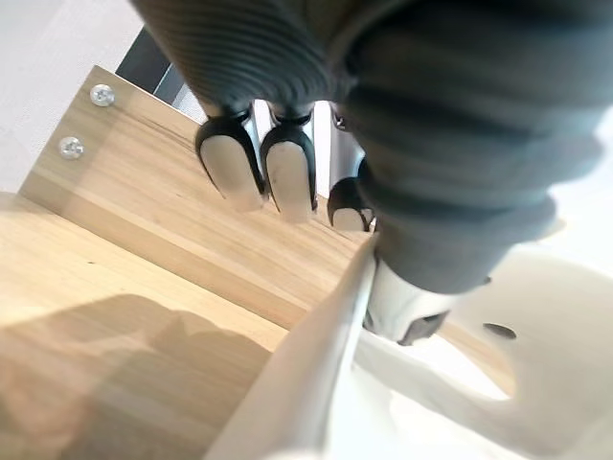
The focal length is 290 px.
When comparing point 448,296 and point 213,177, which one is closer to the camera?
point 448,296

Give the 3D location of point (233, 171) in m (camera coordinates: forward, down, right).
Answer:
(0.103, -0.024, -0.030)

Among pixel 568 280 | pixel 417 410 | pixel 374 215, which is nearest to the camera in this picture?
pixel 374 215

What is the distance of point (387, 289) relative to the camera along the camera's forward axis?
3.24 inches

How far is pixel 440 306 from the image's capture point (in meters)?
0.078

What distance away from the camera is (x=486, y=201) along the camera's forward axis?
0.051 meters

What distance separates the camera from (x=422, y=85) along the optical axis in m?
0.043

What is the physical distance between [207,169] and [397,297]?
7.9 cm

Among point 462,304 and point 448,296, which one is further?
point 462,304

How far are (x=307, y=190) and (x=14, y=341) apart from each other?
90mm

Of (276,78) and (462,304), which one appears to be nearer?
(276,78)

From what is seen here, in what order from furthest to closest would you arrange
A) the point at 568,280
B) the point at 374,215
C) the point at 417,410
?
the point at 417,410 → the point at 568,280 → the point at 374,215

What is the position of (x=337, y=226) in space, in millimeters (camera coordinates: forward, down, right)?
(116, -4, 9)

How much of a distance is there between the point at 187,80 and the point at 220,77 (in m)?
0.012

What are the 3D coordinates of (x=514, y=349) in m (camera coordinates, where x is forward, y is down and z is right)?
(0.131, 0.051, 0.090)

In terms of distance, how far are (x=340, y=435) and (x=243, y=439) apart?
0.208ft

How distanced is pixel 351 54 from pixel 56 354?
0.087m

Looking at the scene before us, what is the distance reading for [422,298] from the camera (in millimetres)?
78

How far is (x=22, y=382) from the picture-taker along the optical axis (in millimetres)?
56

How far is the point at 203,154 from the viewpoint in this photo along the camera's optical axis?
98 mm

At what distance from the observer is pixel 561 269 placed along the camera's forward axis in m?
0.106

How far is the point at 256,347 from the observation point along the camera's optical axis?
0.361ft

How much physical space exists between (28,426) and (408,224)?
0.264 ft
